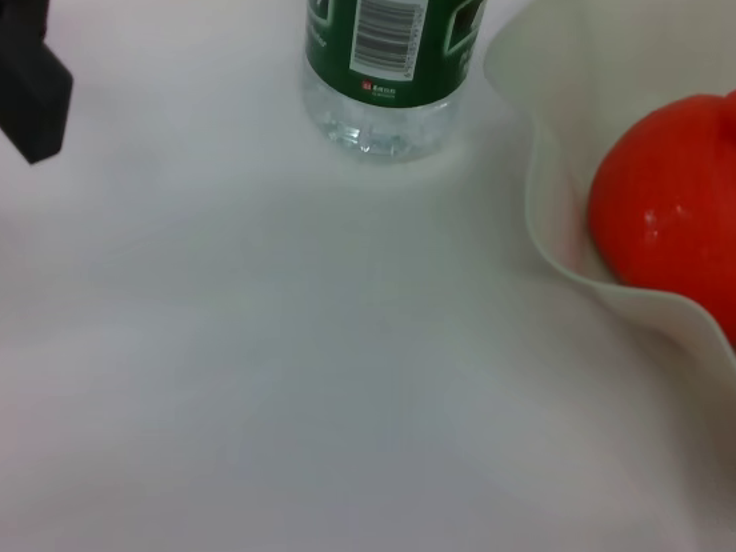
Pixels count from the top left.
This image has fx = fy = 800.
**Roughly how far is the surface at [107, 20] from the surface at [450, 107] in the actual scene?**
147 millimeters

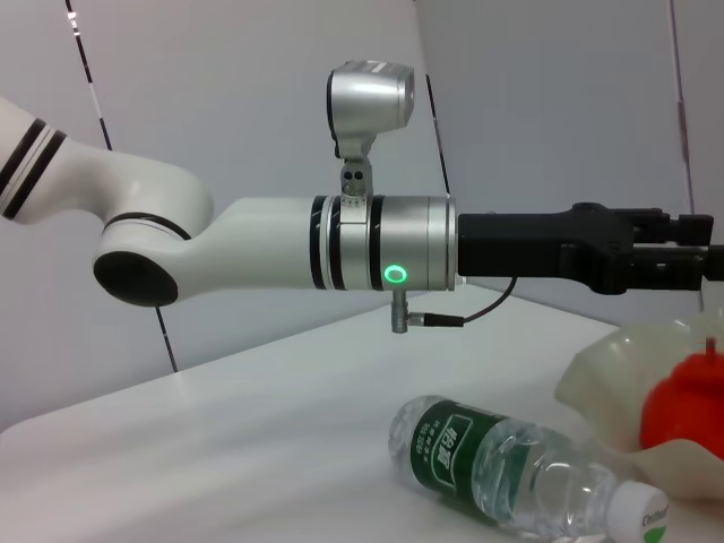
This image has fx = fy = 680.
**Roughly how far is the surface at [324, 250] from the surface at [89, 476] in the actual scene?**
356 millimeters

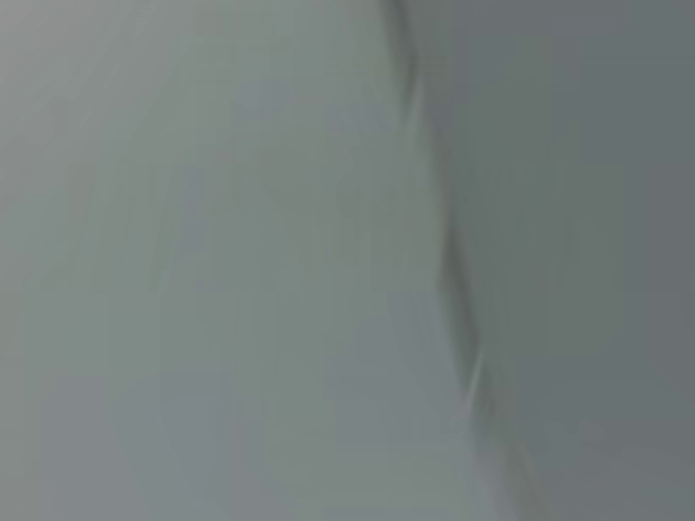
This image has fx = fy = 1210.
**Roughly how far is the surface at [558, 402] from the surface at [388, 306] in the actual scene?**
143 millimeters

